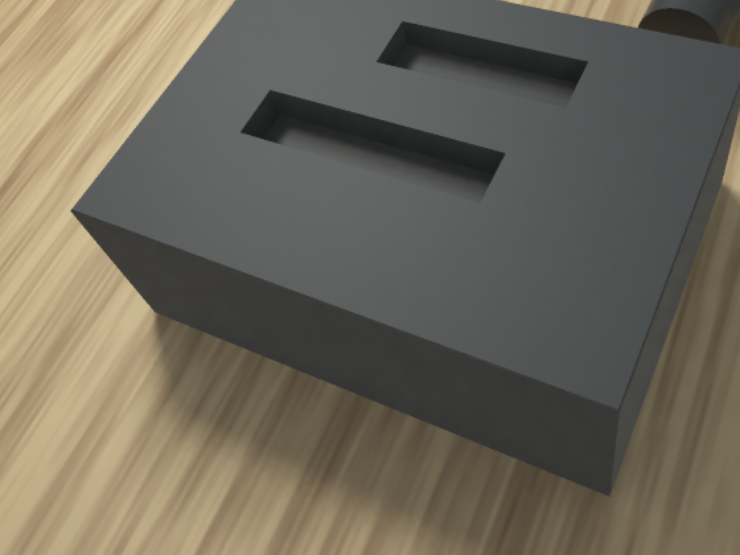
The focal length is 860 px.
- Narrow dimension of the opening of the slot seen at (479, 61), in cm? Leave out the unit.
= 2
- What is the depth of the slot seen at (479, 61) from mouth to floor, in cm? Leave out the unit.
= 1
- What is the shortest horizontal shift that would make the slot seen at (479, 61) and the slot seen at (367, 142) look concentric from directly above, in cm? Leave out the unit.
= 4
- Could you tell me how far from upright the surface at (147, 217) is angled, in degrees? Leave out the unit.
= 90
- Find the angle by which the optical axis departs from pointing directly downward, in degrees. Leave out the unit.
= 33
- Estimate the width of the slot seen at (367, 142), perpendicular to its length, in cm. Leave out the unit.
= 2
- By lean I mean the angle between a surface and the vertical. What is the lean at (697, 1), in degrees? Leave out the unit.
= 76
